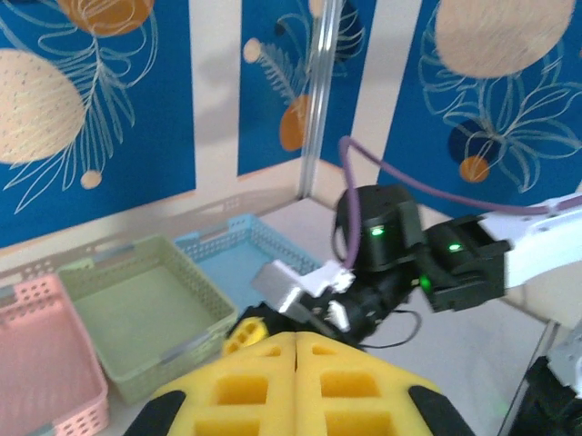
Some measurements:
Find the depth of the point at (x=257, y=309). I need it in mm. About 329 mm.
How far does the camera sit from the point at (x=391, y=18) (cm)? Looks like 82.6 cm.
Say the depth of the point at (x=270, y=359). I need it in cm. That's 7.6 cm.
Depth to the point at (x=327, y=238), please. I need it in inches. It's about 38.0 in away.
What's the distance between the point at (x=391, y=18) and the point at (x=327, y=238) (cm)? Close to 55.5 cm.
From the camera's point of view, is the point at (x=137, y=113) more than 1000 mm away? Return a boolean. False
